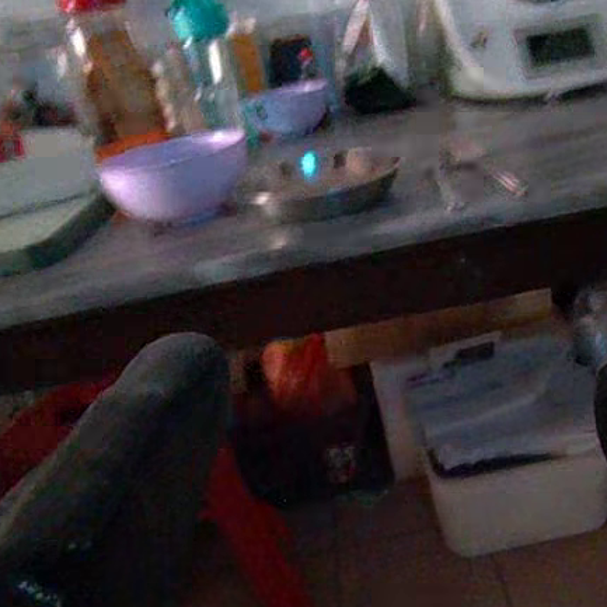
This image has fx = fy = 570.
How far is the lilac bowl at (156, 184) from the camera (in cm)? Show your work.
Real span ≈ 12.7 cm
Opposite edges: (108, 196), (246, 164)
Apparent span = √((246 - 108)² + (196 - 164)²) = 142 px
Distance from the camera = focal length × real span / apparent span = 570 × 12.7 / 142 = 51.0 cm
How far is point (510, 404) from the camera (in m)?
0.94
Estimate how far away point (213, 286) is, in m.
0.44
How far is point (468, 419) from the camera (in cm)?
92.6
